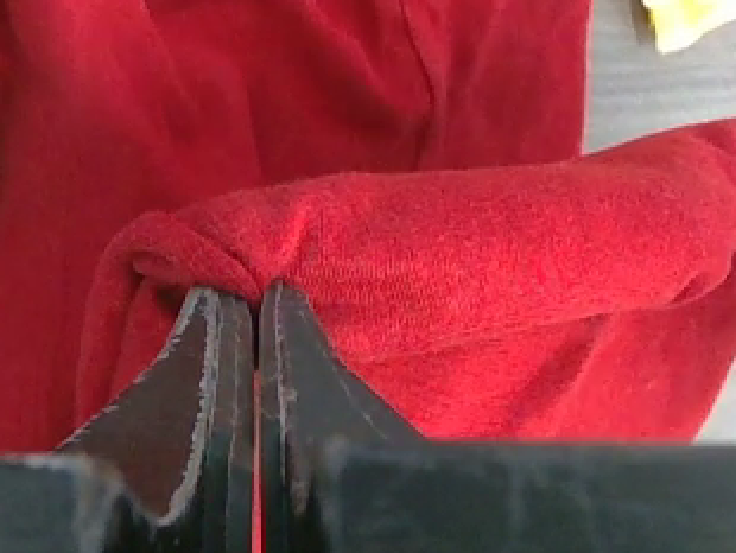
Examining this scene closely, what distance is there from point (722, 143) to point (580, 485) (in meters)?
0.21

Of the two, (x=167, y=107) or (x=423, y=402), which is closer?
(x=423, y=402)

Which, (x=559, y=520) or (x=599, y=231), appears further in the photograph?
(x=599, y=231)

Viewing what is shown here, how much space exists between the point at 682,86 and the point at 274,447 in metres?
0.34

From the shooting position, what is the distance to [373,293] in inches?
6.21

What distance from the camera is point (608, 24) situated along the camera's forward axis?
1.147 feet

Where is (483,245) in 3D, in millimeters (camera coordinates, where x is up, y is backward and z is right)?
(6, -167, 20)

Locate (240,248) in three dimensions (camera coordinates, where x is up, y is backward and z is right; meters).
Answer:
(0.004, -0.142, -0.020)

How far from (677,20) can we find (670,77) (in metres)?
0.03

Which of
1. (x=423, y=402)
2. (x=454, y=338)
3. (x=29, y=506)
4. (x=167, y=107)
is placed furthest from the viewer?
(x=167, y=107)

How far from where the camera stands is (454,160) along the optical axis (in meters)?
0.28

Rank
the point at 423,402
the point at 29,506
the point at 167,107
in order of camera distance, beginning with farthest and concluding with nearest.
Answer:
the point at 167,107
the point at 423,402
the point at 29,506

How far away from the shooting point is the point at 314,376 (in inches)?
3.96

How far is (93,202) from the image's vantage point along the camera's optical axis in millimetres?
206

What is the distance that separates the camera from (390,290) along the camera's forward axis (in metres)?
0.16

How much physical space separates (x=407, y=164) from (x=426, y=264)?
0.11m

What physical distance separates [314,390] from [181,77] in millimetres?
152

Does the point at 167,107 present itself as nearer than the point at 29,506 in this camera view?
No

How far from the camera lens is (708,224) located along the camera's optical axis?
195mm

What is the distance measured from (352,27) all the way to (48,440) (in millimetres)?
136

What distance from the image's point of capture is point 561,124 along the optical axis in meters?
0.30

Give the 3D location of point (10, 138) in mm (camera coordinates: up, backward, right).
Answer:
(32, -206, -82)

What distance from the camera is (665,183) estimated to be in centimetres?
19.3
